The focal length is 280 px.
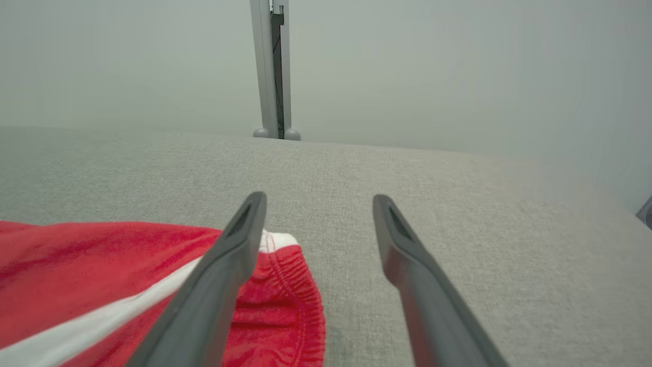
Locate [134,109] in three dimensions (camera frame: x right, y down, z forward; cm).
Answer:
(-46.2, -18.0, 65.0)

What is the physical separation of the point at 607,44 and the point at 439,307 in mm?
746

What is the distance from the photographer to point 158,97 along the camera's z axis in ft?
2.08

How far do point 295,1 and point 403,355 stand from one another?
59.5 cm

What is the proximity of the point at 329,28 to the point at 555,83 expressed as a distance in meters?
0.48

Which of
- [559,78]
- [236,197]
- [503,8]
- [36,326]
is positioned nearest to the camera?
[36,326]

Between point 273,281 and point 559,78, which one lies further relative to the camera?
point 559,78

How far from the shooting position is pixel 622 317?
0.562 ft

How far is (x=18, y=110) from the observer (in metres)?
0.67

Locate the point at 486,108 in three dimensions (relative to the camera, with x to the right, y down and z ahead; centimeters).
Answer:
(35.1, -16.4, 60.3)

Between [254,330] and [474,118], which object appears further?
[474,118]

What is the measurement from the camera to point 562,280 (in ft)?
0.64

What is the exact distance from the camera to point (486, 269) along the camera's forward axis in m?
0.20

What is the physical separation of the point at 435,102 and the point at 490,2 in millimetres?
200

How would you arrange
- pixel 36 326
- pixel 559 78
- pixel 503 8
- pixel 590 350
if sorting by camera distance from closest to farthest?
pixel 36 326, pixel 590 350, pixel 503 8, pixel 559 78

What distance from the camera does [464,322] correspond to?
0.06 meters

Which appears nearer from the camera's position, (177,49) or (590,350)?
(590,350)

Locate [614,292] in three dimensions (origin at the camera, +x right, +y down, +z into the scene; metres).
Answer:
(0.205, 0.078, 0.187)

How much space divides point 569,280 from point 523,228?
0.05m

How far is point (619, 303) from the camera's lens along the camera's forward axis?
0.589 feet

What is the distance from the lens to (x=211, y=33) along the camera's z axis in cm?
56.0

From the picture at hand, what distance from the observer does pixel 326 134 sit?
2.199 feet

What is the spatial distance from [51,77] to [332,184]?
0.78 metres
